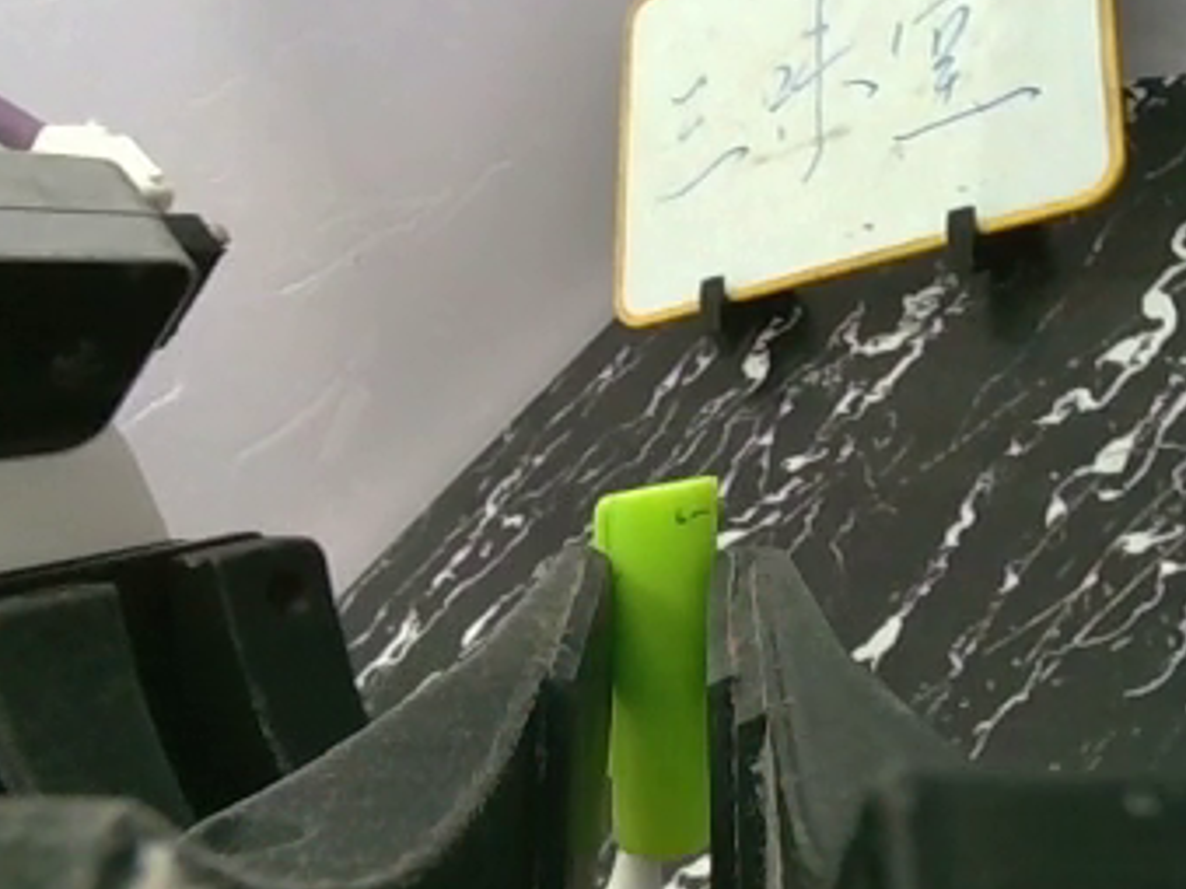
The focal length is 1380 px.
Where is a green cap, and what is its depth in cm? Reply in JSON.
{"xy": [655, 530], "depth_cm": 14.5}
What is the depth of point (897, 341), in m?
0.646
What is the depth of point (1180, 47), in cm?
69.1
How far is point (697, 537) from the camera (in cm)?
14.6
